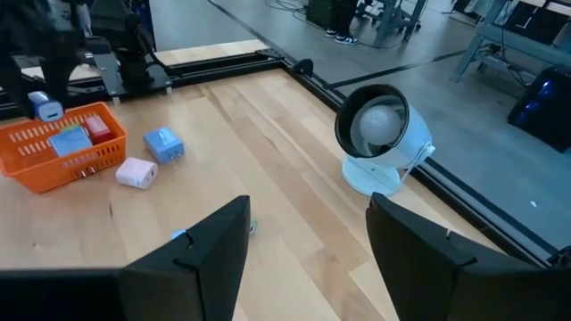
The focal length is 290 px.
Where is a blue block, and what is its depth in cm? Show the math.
Position in the image: (163, 144)
Endpoints: (150, 151), (177, 138)
Apparent span = sqrt((177 - 150)^2 + (151 - 138)^2) = 30 px
True span ≈ 4.7 cm
Depth = focal length * true span / apparent span = 290 * 4.7 / 30 = 45.4 cm
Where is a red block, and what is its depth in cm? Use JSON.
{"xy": [102, 135], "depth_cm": 45.4}
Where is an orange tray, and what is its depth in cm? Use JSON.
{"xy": [42, 170], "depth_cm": 38.5}
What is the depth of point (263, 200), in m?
0.460
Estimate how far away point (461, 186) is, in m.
1.807
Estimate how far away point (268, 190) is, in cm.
47.5
